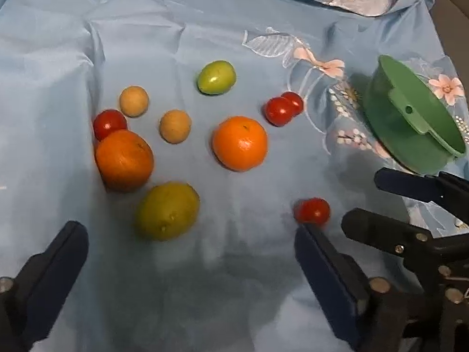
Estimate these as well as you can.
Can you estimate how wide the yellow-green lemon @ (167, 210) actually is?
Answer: Around 3.8 centimeters, I'd say.
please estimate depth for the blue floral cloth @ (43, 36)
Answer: It's about 24.2 centimeters away.
